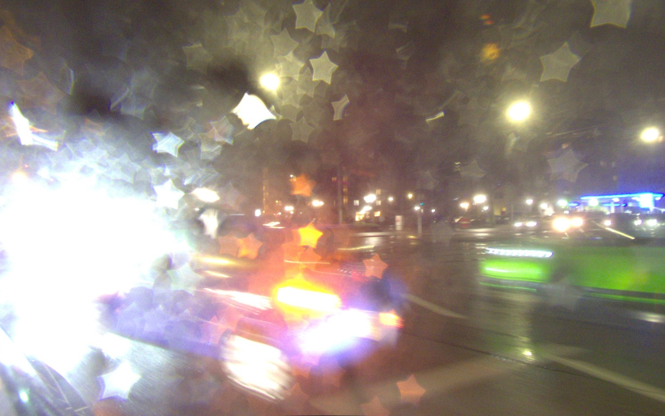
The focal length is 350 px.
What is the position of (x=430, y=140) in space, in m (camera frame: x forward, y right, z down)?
(62.82, 18.80, -11.67)

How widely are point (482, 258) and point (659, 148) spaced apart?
304ft

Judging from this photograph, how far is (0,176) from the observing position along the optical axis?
79.6 m

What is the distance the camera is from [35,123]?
81.2ft

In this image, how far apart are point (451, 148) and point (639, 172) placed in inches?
1995

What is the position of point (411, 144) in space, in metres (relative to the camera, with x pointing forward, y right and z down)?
(68.77, 16.71, -12.11)

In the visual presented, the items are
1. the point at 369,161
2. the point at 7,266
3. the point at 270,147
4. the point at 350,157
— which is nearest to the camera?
the point at 7,266

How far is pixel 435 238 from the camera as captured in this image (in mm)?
21076

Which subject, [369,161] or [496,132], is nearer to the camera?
[496,132]

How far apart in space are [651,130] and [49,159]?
110 m

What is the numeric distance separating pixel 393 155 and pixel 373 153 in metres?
3.76

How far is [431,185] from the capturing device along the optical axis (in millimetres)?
66098

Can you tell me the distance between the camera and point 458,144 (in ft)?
191

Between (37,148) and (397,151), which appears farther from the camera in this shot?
(397,151)

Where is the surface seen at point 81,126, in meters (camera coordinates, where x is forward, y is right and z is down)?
(28.88, -20.52, -6.56)

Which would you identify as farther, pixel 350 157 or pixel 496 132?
pixel 350 157

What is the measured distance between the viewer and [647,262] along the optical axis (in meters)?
4.07

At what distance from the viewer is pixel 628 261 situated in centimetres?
439

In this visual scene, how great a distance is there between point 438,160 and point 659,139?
52565 millimetres

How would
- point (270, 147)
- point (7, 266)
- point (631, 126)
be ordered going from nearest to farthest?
point (7, 266)
point (270, 147)
point (631, 126)

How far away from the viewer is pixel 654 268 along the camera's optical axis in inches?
162

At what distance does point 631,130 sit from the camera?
129ft

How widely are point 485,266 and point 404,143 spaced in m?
61.2
